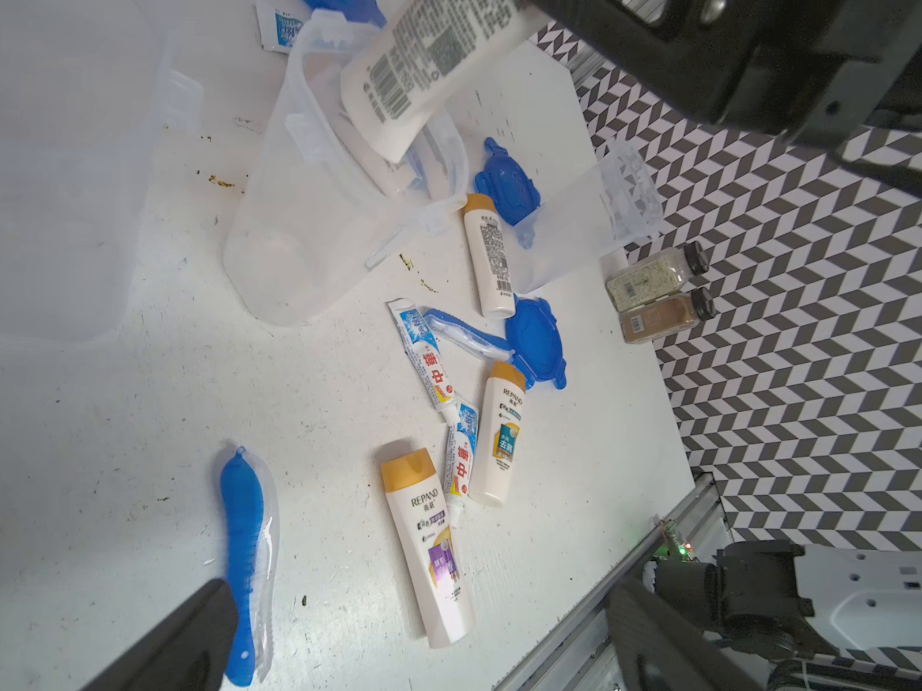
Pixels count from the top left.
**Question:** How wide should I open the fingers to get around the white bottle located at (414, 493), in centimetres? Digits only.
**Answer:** 3.4

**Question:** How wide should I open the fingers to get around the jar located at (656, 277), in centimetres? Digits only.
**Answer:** 5.6

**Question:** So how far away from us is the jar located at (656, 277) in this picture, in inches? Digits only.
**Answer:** 20.7

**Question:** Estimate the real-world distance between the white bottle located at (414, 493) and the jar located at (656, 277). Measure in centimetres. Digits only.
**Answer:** 46.7

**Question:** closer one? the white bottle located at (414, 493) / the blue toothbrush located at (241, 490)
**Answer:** blue toothbrush

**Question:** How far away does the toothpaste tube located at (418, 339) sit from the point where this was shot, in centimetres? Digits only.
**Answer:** 31.8

